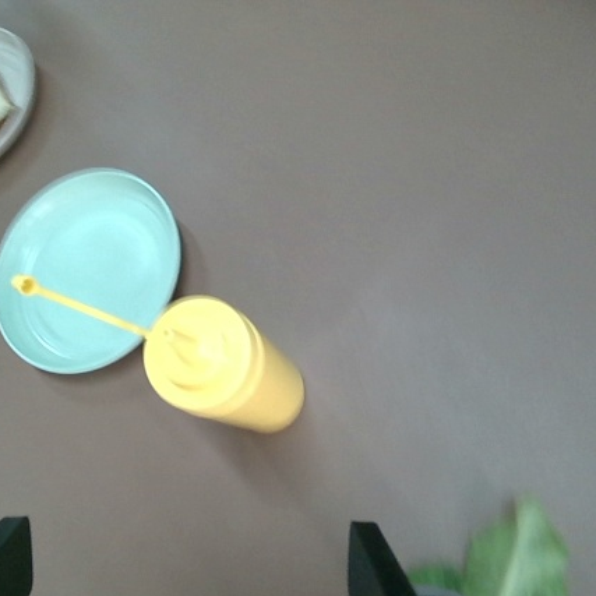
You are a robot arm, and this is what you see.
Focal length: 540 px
**How much left-right adjustment before the fingers are lined up with the leaf @ [517, 559] (mm)? Tell me briefly.**
196 mm to the right.

**does the yellow bottle fall within 90 mm of gripper tips
Answer yes or no.**
no

**Project the fingertip-to-leaf @ [517, 559] vector onto the approach axis: how long is it (mm)? Tell me briefly.**
168 mm forward.

